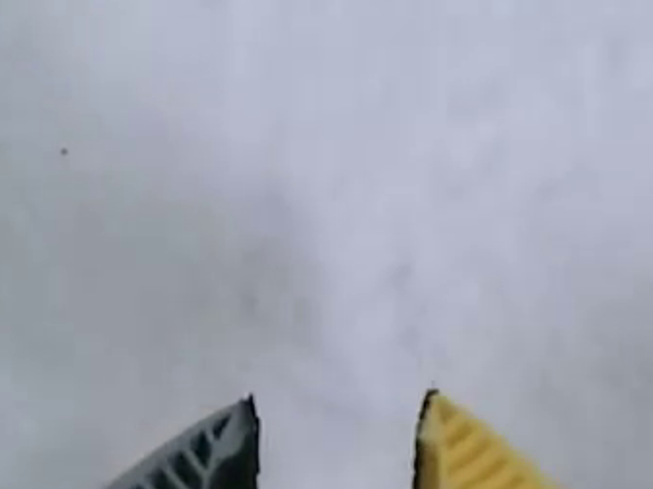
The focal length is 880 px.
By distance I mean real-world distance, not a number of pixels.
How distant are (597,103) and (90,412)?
11.1 cm

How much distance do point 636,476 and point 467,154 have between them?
2.61 inches

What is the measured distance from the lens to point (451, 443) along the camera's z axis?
0.122 m

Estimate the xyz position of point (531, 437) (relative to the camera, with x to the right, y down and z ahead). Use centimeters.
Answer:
(3.7, 3.5, 15.9)

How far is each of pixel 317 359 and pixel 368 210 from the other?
0.030 meters

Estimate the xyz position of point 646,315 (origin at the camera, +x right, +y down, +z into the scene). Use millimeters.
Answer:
(58, 13, 160)

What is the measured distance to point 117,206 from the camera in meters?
0.168

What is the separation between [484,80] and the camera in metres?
0.166

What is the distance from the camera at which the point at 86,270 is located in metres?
0.167

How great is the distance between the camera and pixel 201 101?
0.169m

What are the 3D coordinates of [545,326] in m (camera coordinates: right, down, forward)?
(0.040, 0.015, 0.160)

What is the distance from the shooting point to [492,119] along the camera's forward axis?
165 mm

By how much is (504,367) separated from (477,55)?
0.192ft

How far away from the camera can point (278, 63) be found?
0.169 metres

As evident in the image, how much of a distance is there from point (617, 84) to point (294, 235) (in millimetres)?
66

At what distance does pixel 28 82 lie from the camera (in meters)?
0.172

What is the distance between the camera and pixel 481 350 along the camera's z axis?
0.161 m

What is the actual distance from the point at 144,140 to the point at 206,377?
47 millimetres
